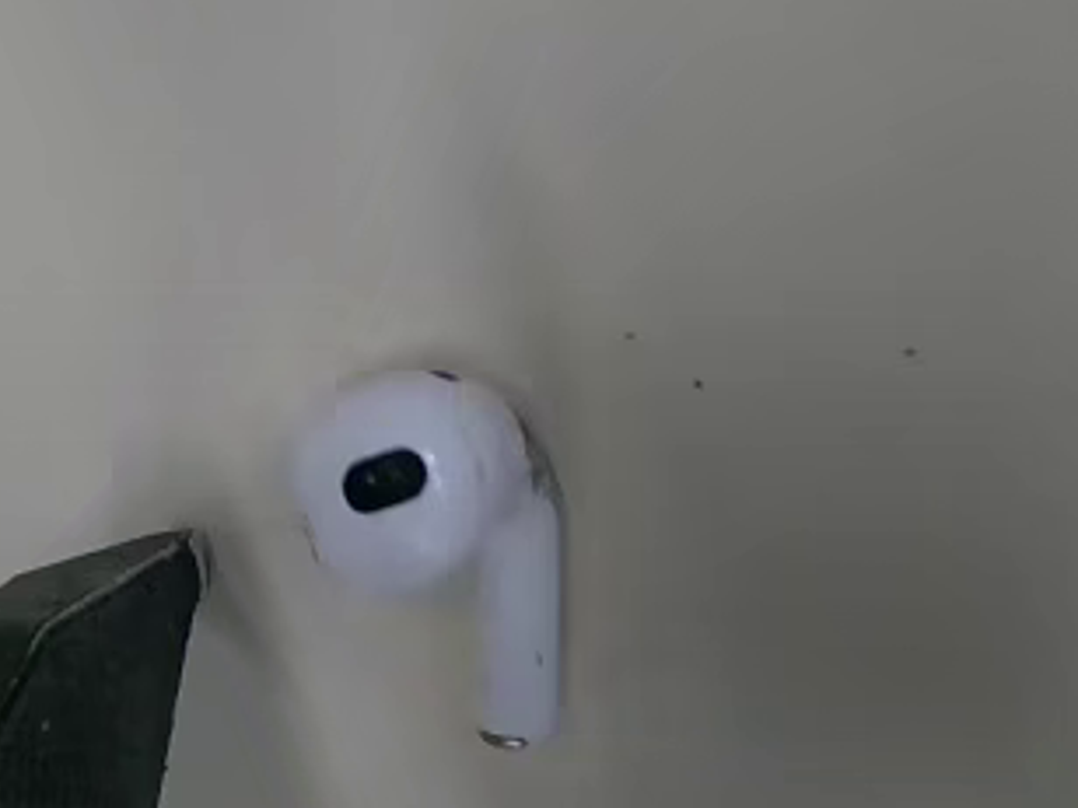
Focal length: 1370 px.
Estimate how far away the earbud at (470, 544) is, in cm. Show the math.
Real span ≈ 2.6 cm
Edges: (338, 398), (558, 642)
Span in pixels = √((558 − 338)² + (642 − 398)²) = 329 px
Depth = focal length × real span ÷ span in pixels = 1370 × 2.6 ÷ 329 = 10.8 cm
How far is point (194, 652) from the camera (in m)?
0.110
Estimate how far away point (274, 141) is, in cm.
10.0
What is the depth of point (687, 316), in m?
0.103
